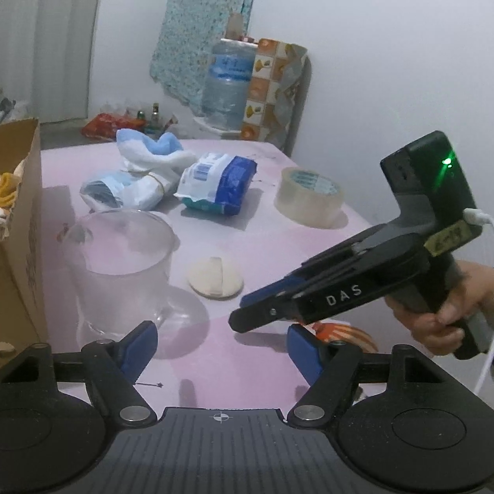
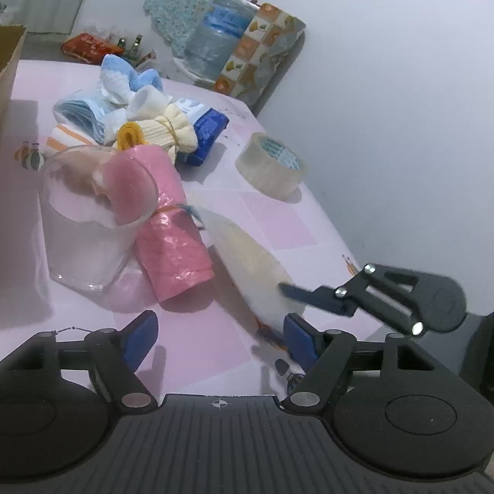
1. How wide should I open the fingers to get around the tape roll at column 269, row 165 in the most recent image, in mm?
95
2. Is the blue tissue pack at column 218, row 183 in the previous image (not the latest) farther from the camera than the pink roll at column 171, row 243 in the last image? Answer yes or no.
yes
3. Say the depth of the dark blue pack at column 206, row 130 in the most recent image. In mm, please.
315
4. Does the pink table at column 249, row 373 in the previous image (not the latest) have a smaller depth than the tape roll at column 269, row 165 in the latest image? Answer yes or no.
yes
